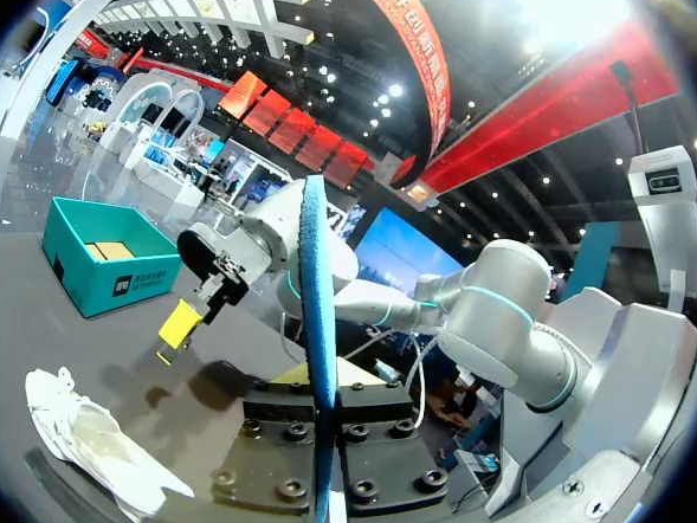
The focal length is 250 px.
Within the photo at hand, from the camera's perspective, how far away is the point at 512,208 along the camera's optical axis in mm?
5933

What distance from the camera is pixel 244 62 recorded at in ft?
16.64

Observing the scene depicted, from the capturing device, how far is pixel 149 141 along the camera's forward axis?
11.148ft

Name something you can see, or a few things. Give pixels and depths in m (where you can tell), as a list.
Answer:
- insole (315, 291): 0.073 m
- shoe (86, 440)

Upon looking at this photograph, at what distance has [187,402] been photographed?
35.2 centimetres

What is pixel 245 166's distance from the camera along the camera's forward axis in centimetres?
652.5

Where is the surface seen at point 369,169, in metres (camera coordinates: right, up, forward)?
(0.675, 2.857, 7.443)

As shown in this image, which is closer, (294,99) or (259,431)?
(259,431)

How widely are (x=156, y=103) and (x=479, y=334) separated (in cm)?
621.8

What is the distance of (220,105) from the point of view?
5.76 m

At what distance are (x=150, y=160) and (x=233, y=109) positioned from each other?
3.41 metres

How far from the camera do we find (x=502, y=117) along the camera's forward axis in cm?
320.3

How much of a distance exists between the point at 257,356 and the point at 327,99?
24.269ft

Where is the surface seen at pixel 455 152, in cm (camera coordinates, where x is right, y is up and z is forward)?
(232.1, 237.6, 472.6)

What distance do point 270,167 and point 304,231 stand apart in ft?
24.75

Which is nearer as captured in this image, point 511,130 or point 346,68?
point 511,130

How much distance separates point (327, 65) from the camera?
4738mm
